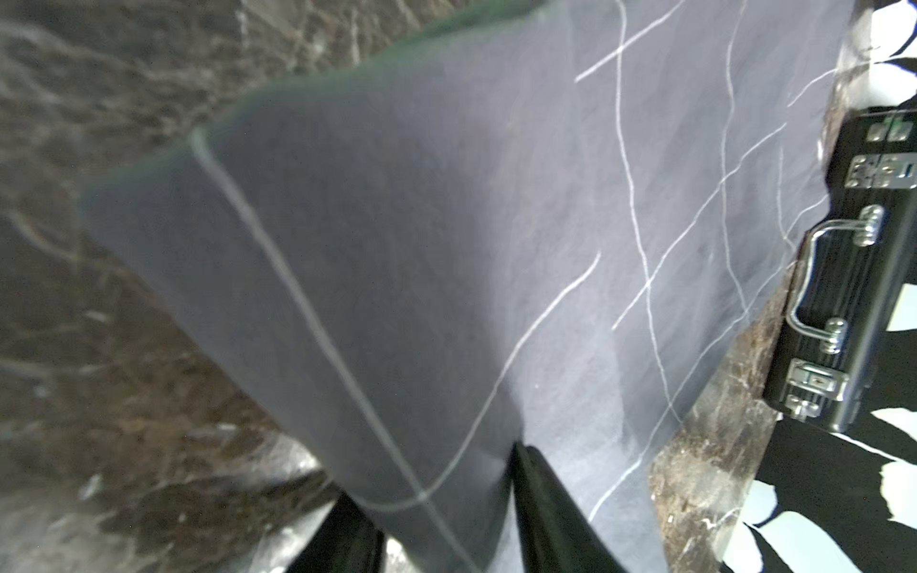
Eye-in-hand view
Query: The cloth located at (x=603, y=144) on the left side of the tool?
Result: no
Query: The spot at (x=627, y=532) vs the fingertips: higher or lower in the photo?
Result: lower
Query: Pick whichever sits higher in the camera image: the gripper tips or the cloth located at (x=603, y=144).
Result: the cloth located at (x=603, y=144)
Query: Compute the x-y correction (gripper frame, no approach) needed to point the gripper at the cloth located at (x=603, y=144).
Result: right by 1.7 in / up by 3.1 in
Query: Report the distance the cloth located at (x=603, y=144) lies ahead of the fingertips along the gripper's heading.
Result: 1.4 in
